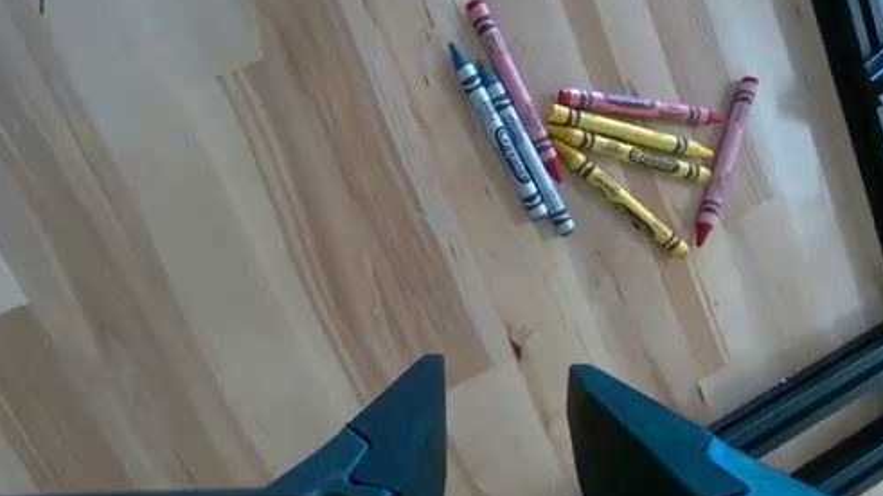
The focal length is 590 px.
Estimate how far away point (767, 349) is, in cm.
32.8
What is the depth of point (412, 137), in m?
0.267
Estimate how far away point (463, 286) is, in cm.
28.0
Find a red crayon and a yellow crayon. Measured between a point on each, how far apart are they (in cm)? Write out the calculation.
Red crayon: pixel (747, 88), depth ≈ 30.3 cm
Yellow crayon: pixel (650, 227), depth ≈ 29.6 cm
Offset across the image ≈ 9.1 cm
Depth offset = 30.3 - 29.6 = 0.7 cm
Distance = √(offset across the image² + depth offset²) = √(9.1² + 0.7²) = 9.1 cm
